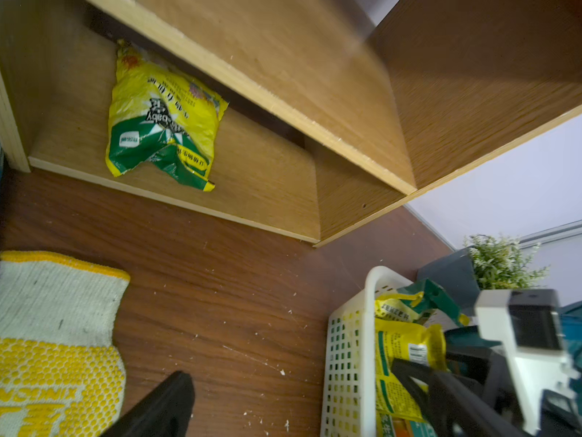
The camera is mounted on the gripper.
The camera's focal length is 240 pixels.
farther of the point at (468, 189) and the point at (211, 158): The point at (468, 189)
distance camera to the point at (448, 161): 0.232 m
the point at (28, 343) observed depth: 0.174 m
the point at (78, 171) depth (from camera): 0.230 m
the point at (60, 42) z distance from camera: 0.247 m
